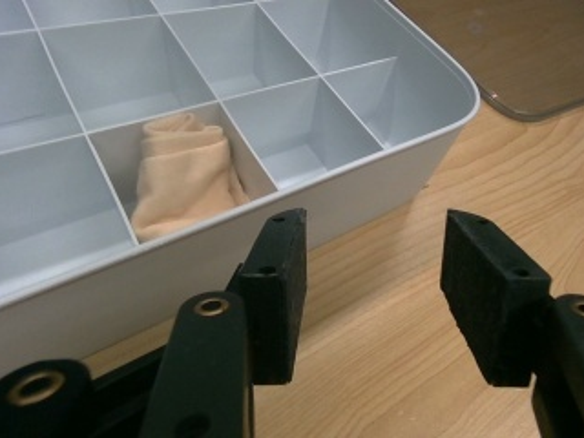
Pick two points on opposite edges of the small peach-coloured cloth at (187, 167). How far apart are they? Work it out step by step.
Real size ≈ 4.7 cm
Opposite edges: (136, 185), (231, 152)
Size in pixels = √((231 − 136)² + (185 − 152)²) = 101 px
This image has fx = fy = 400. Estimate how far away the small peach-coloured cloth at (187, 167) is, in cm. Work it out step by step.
Depth = focal length × real size / size in pixels = 400 × 4.7 / 101 = 18.6 cm
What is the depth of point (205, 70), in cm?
27.3
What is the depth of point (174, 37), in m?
0.220
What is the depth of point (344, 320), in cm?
20.8
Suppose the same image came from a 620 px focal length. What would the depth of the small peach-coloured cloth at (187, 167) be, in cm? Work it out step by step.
Depth = focal length × real size / size in pixels = 620 × 4.7 / 101 = 28.9 cm
